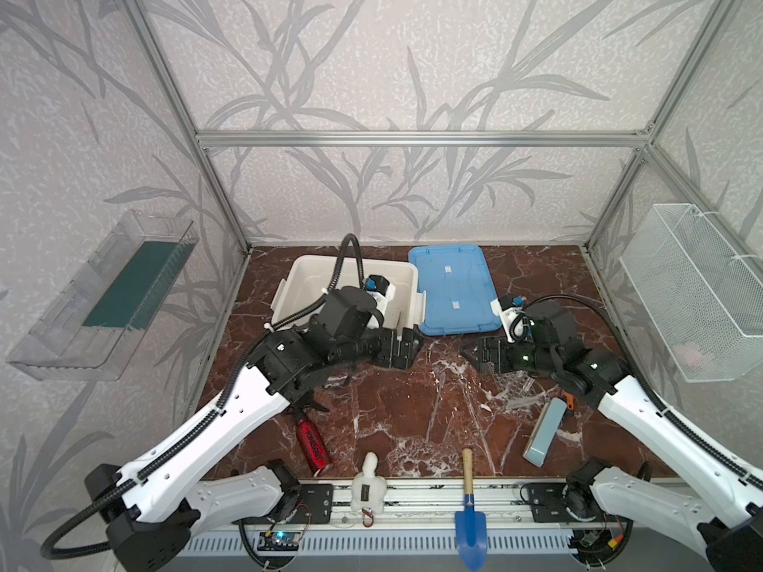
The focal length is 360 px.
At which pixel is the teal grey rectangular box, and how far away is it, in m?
(536, 450), 0.780 m
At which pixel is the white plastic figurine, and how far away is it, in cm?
(369, 489), 73.7 cm
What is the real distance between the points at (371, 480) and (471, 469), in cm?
21.6
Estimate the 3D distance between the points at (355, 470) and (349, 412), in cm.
13.0
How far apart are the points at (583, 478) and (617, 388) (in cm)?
25.0
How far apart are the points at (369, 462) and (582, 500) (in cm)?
40.9
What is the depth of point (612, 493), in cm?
60.1
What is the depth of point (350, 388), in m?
0.92
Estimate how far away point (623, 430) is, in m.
0.52
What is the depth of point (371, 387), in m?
0.92
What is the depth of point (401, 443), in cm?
83.1
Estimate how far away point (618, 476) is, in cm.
62.2
